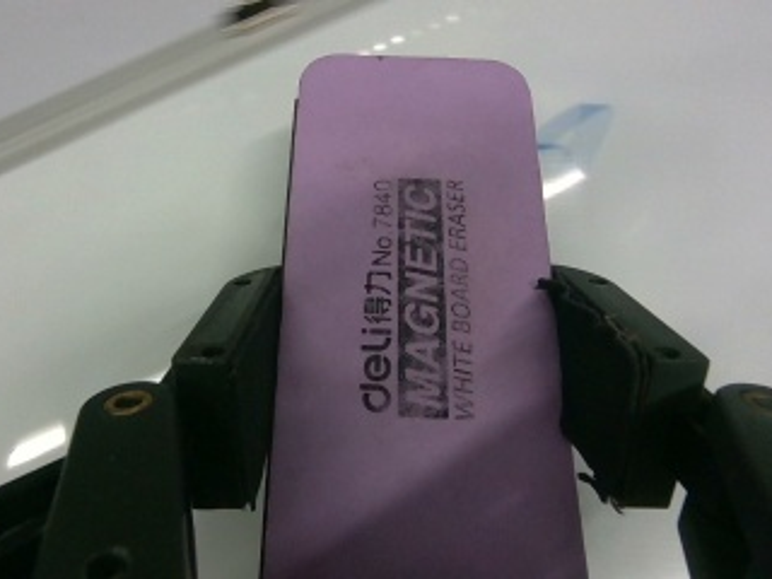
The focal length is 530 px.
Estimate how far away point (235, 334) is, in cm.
7.2
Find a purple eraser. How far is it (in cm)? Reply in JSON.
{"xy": [423, 488], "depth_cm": 7.8}
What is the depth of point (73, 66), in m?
0.170
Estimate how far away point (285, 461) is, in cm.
7.9
